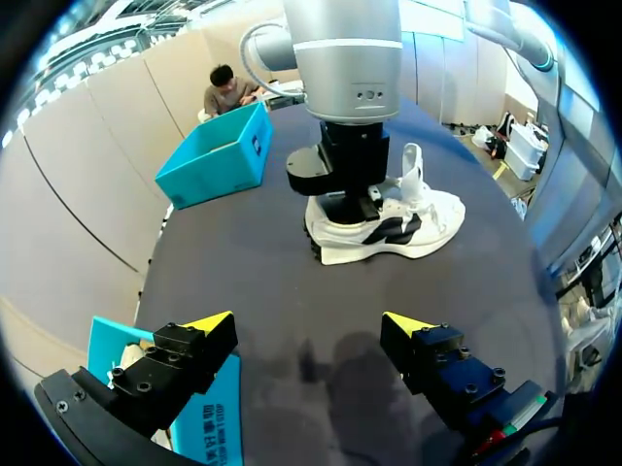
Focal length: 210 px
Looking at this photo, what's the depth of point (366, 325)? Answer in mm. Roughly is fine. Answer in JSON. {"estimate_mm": 273}
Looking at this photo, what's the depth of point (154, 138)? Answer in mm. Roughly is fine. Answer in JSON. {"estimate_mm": 1522}
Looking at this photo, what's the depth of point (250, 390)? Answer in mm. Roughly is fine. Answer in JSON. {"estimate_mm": 242}
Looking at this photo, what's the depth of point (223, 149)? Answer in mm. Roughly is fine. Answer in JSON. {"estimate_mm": 417}
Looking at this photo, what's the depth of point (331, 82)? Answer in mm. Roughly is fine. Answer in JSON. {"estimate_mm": 125}
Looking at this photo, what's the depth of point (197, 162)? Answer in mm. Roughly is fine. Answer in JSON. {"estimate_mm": 434}
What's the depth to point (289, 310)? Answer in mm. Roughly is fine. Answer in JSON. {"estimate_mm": 313}
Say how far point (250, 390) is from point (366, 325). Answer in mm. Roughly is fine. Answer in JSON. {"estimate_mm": 207}
